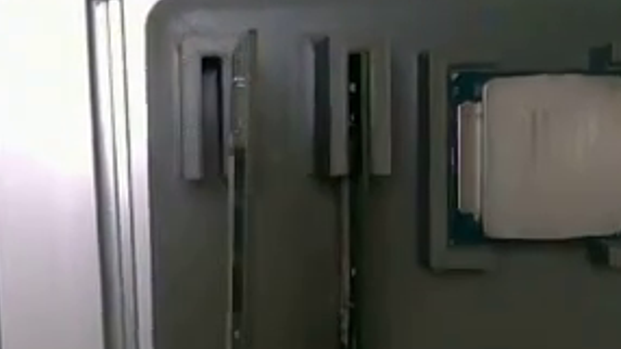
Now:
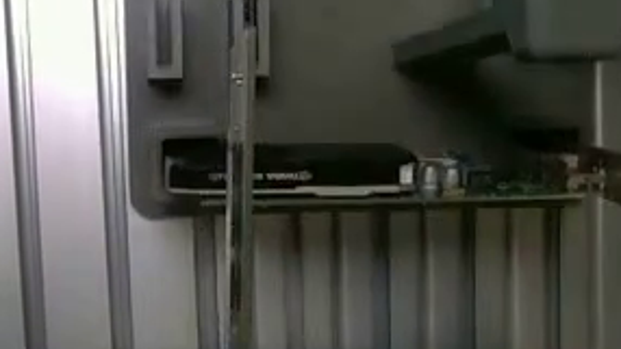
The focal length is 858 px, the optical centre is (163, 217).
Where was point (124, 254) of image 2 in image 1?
out of view
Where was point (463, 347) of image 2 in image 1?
out of view
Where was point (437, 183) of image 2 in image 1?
out of view
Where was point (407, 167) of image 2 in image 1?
out of view
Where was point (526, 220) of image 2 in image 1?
out of view
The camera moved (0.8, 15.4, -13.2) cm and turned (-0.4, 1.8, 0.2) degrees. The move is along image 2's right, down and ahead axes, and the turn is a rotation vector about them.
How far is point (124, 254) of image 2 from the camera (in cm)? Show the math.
In image 1: out of view, so can't triangulate
Depth: about 38.6 cm
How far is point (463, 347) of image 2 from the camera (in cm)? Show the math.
In image 1: out of view, so can't triangulate
Depth: about 39.1 cm
